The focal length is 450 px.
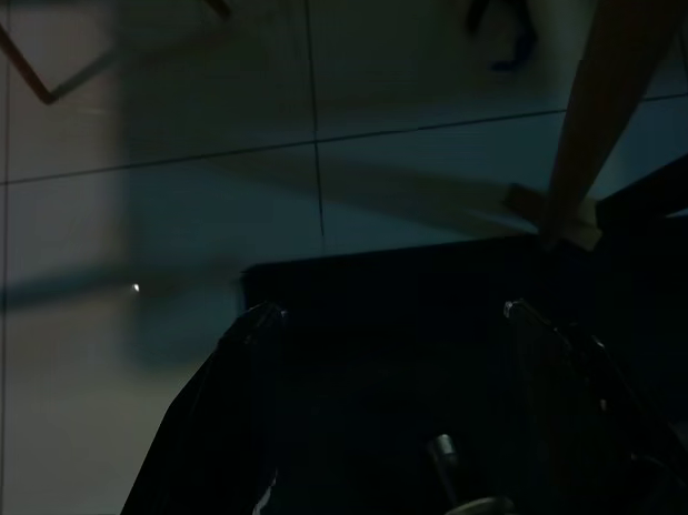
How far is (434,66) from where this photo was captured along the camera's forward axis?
0.793 m

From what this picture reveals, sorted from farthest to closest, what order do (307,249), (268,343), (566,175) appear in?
(307,249) → (566,175) → (268,343)

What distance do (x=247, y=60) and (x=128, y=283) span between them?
17.87 inches

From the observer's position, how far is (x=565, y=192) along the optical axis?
483mm

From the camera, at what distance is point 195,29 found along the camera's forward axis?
33.29 inches

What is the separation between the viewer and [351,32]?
0.817 meters

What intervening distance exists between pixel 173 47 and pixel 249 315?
0.901m

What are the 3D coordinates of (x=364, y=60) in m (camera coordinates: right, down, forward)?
(0.036, -0.354, 0.805)

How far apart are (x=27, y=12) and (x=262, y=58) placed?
1.559ft

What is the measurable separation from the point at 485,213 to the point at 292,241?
31.2 cm

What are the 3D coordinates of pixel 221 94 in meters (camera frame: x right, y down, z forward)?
(-0.223, -0.298, 0.826)

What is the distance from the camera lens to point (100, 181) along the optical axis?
2.707 ft

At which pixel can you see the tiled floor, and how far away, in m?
(157, 155), 0.822 m

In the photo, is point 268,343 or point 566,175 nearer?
point 268,343

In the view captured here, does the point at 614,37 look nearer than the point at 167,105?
Yes

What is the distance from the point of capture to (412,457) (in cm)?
66.0

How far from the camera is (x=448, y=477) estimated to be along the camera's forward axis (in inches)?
24.96

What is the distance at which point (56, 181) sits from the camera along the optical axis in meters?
0.829
